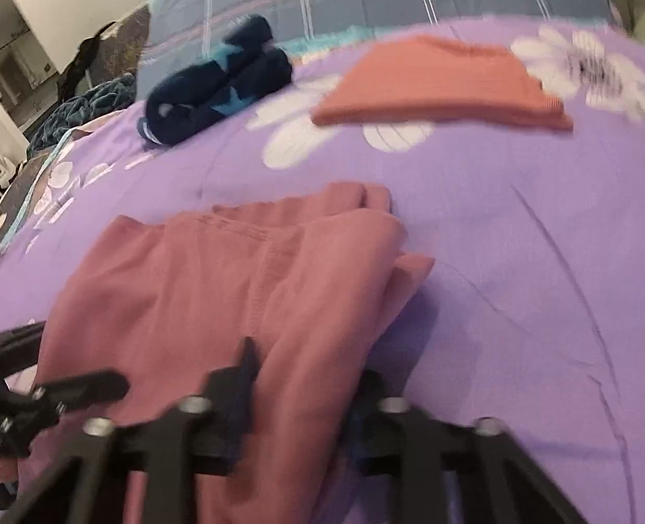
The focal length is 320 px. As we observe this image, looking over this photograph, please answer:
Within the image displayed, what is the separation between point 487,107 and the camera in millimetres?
173

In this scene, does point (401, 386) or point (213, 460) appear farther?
point (401, 386)

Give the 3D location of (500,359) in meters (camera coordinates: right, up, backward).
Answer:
(0.062, -0.033, -0.094)

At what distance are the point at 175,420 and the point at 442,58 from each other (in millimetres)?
377

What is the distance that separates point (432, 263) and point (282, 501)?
9.5 centimetres

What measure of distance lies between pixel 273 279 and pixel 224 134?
0.21 meters

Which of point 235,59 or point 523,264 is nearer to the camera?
point 523,264

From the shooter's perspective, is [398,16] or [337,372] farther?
[398,16]

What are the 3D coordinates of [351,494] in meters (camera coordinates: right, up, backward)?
(0.011, -0.075, -0.084)

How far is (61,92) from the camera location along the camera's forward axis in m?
1.02

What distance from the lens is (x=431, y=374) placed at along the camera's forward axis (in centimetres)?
10.1

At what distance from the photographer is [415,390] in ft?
0.33

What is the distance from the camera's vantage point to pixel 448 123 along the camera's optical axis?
0.18m

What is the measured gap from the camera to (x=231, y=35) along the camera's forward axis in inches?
12.08

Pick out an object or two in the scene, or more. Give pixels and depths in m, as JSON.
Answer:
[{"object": "garment", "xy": [199, 288], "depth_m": 0.155}]

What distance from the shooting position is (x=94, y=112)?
847mm

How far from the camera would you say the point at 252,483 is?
3.11 inches

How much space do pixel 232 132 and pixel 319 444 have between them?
0.28 metres
